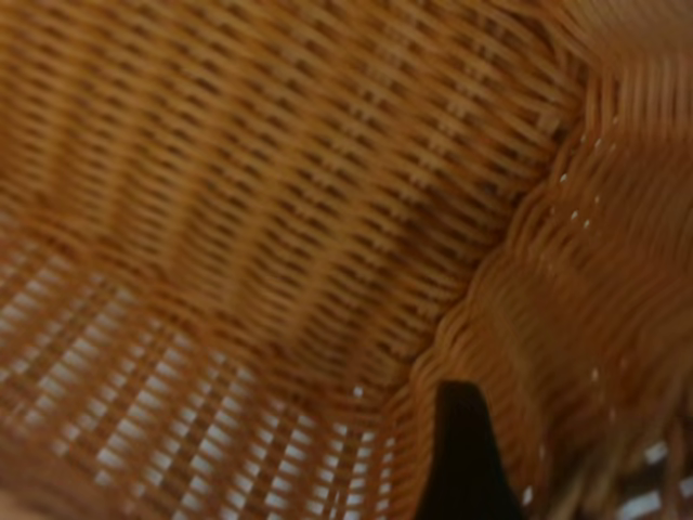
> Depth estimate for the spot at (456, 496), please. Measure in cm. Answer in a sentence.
Seen from the camera, the spot at (456, 496) lies at a depth of 8.9cm.
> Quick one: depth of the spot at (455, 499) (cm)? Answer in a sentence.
The z-distance from the camera to the spot at (455, 499) is 8.8cm.
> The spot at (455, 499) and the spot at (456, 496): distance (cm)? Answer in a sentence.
Going straight from the spot at (455, 499) to the spot at (456, 496) covers 0.1cm.
